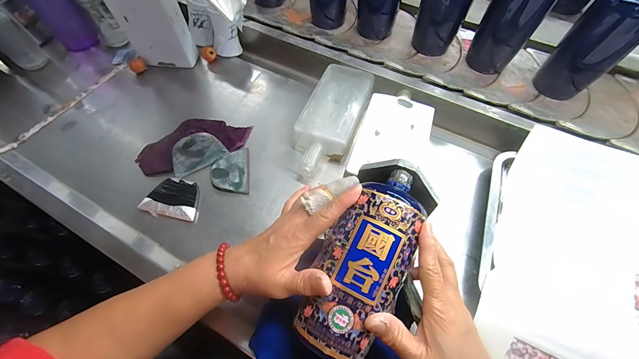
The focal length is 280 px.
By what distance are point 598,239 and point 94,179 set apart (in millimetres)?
753

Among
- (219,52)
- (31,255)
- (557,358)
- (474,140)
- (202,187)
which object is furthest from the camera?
(31,255)

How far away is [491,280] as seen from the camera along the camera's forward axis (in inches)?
13.28

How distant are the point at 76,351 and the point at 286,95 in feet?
1.49

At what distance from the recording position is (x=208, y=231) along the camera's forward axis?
39.8cm

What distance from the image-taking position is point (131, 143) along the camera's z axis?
1.526ft

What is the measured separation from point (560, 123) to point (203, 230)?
0.59 meters

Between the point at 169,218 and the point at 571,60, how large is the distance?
670mm

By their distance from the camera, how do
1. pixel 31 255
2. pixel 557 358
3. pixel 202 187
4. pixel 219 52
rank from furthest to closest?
1. pixel 31 255
2. pixel 219 52
3. pixel 202 187
4. pixel 557 358

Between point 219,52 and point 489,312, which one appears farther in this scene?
point 219,52

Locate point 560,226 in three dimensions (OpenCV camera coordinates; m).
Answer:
(0.340, 0.066, 0.389)

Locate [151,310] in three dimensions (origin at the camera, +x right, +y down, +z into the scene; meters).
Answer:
(-0.160, 0.125, 0.264)

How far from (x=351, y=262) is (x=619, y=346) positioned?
12.80 inches

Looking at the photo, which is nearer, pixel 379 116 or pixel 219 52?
pixel 379 116

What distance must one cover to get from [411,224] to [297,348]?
0.560 ft

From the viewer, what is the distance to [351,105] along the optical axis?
17.95 inches

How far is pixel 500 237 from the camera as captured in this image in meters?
0.37

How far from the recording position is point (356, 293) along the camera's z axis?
0.786ft

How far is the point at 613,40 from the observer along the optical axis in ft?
1.29

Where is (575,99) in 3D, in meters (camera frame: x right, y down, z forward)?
(0.448, -0.140, 0.484)

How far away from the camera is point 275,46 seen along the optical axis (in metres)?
0.59

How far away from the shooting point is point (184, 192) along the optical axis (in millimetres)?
415

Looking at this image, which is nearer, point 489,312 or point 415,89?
point 489,312
